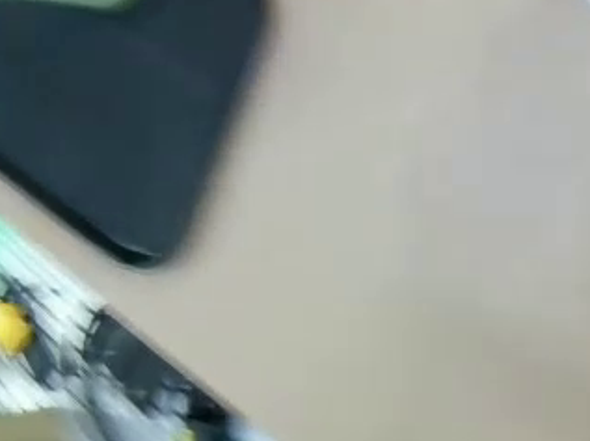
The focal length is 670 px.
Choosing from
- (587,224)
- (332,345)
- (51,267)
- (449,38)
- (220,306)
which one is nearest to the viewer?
(587,224)

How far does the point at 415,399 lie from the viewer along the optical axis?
0.425 m

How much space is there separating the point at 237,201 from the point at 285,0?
148 millimetres

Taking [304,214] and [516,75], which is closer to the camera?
[516,75]

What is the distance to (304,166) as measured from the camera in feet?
1.505

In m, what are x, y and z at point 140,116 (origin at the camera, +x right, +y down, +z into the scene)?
(-0.123, -0.085, 0.527)

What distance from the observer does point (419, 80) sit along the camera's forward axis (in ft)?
1.365

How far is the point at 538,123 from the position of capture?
381mm

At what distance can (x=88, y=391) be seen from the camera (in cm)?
77.5

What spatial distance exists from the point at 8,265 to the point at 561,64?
733 mm

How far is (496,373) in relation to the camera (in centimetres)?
39.8

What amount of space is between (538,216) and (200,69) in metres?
0.266

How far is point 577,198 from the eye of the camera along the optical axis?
1.219 ft

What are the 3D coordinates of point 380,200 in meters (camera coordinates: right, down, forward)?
(0.055, -0.014, 0.432)

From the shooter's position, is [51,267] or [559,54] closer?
[559,54]

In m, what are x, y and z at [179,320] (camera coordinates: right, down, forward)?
(-0.090, 0.078, 0.518)

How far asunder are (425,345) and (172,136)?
24.7cm

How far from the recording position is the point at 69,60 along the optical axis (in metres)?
0.566

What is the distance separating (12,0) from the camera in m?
0.605

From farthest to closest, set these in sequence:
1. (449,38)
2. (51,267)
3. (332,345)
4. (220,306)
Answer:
(51,267), (220,306), (332,345), (449,38)

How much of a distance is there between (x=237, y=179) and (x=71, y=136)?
180 mm

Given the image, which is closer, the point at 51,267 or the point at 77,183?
the point at 77,183

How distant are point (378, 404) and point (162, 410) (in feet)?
1.166
